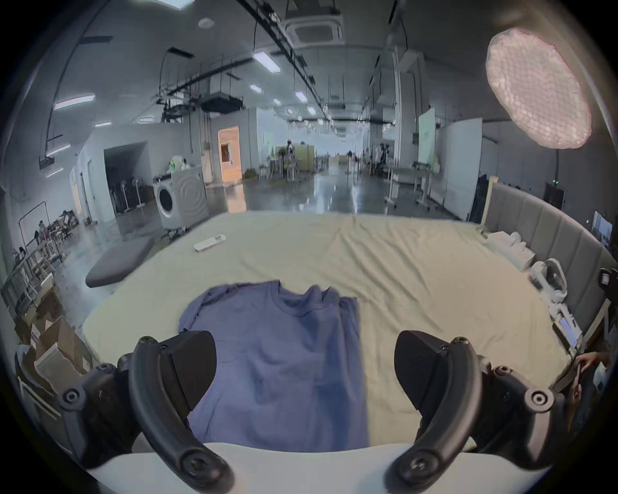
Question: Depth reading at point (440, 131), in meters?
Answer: It's about 2.77m away.

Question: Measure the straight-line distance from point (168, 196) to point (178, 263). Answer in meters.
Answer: About 2.11m apart.

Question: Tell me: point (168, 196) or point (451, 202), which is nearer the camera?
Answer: Point (168, 196) is the nearer one.

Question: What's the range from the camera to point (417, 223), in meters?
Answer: 0.75m, roughly.

